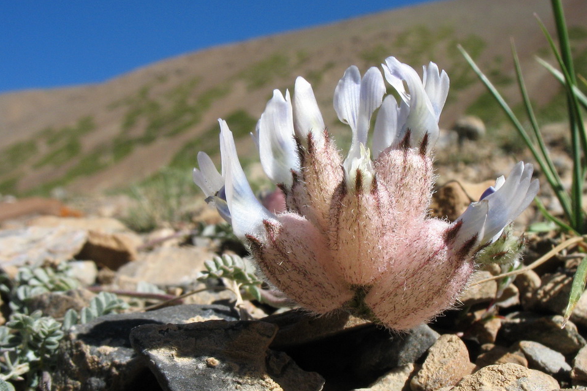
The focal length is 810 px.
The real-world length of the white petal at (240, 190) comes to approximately 1.5 cm.
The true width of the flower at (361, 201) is 3.9 cm.
